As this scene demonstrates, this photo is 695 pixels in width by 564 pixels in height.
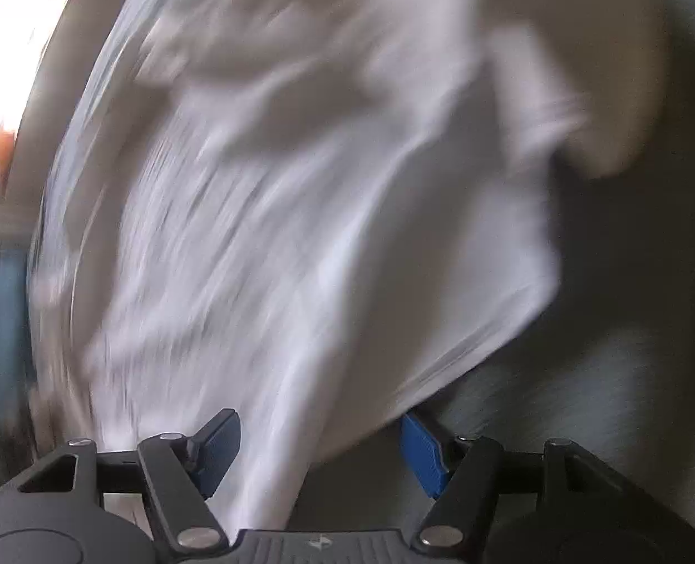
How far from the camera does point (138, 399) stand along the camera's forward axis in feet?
0.993

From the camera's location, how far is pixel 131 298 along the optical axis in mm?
325

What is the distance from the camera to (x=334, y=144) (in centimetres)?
17.7

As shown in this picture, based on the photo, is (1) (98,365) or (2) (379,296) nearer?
(2) (379,296)

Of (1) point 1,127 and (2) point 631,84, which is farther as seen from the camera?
(1) point 1,127

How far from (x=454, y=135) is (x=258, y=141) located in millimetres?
119

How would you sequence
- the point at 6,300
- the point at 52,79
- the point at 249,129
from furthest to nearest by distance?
1. the point at 52,79
2. the point at 6,300
3. the point at 249,129

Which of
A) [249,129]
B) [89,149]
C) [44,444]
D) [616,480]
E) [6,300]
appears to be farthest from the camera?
[6,300]

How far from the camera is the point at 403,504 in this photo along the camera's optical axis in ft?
0.478

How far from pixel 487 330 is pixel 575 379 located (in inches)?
1.28

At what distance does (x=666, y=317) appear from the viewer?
0.292ft

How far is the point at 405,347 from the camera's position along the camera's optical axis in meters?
0.143

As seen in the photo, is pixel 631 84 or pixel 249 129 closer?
pixel 631 84

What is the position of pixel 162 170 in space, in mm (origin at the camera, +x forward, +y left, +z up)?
(309, 149, 95)

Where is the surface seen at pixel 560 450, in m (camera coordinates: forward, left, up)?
(0.080, -0.049, -0.037)

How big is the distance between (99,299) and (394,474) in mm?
374

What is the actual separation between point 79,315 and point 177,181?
0.239 metres

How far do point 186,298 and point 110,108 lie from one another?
23.4cm

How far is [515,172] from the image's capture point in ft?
0.408

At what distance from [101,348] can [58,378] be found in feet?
0.486

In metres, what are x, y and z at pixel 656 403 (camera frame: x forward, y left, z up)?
(0.088, -0.086, -0.030)

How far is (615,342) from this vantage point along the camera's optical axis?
0.099 m

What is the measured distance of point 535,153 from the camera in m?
0.119
